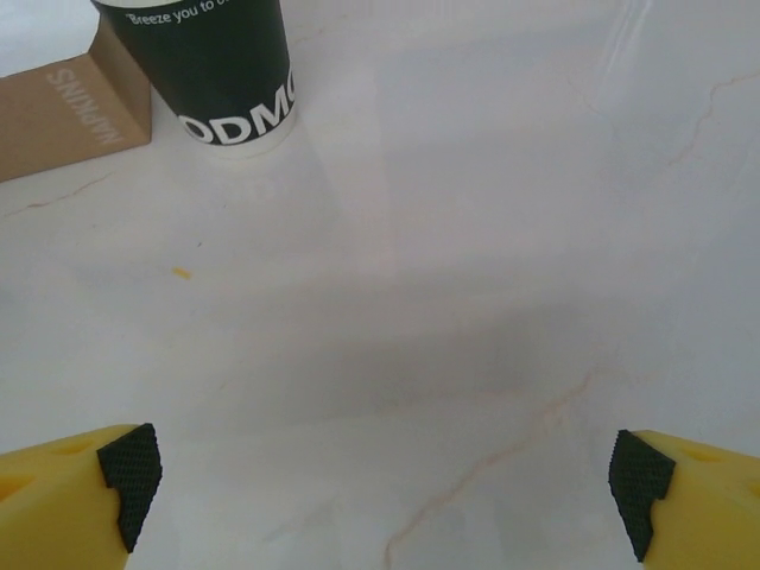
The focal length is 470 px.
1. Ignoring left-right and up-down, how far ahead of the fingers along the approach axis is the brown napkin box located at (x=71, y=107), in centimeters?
18.9
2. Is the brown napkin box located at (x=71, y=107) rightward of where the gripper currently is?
No
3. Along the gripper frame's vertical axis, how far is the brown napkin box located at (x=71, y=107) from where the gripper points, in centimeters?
up 4.7
